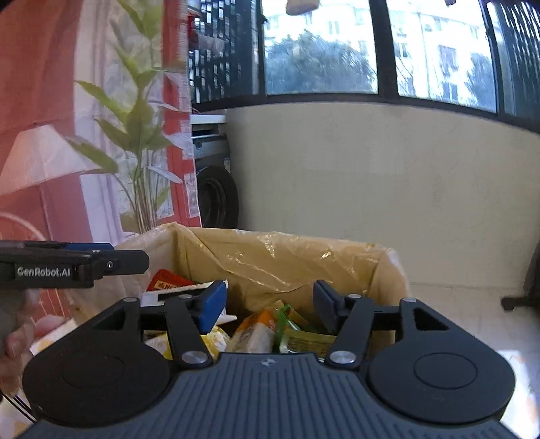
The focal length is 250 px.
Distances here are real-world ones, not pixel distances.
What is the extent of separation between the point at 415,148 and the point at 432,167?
0.132 m

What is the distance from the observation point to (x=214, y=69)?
1460 mm

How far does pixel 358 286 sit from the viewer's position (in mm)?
251

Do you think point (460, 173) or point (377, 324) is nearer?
point (377, 324)

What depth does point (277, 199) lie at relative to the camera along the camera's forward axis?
4.622 feet

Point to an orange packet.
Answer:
(257, 326)

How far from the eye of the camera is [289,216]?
1417 mm

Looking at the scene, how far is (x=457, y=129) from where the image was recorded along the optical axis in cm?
92.2

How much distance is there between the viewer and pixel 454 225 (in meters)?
1.073

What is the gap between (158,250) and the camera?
0.309 metres

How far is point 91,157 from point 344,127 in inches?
43.38

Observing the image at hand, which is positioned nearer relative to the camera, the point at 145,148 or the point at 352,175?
the point at 145,148

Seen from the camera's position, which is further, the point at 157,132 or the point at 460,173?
the point at 460,173

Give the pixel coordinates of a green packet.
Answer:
(290, 319)

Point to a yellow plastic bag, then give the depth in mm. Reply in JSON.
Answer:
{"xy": [287, 257], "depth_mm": 278}

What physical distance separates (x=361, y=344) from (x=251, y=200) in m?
1.423

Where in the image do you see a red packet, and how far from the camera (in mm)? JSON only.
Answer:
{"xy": [165, 280], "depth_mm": 295}

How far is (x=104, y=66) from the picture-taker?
0.422 m

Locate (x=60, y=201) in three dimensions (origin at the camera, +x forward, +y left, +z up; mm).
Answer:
(409, 453, 48)

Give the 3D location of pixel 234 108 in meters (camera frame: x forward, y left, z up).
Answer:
(1.337, 0.193, 0.660)

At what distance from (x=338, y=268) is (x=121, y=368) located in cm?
23.9
